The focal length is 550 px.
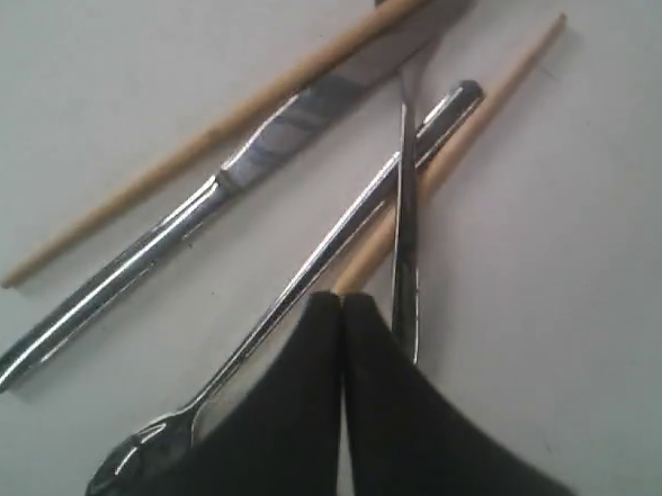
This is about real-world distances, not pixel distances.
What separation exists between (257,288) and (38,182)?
89mm

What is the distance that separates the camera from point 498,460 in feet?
0.225

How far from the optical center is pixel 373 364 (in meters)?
0.097

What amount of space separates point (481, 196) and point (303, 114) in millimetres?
72

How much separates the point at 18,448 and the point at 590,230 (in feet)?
0.746

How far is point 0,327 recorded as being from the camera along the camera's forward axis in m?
0.210

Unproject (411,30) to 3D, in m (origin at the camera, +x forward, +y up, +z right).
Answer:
(0.194, 0.077, 0.029)

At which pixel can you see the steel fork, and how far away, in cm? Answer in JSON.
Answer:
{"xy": [404, 197], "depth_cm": 19.7}

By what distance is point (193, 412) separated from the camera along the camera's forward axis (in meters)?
0.209

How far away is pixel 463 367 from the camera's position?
0.210 metres

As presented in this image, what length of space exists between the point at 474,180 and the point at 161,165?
0.373 feet

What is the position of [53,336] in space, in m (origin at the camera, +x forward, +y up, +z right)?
(0.209, -0.033, -0.102)

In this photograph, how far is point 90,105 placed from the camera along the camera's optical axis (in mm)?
202

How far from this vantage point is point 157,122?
0.203 metres

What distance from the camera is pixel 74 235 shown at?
8.02 inches
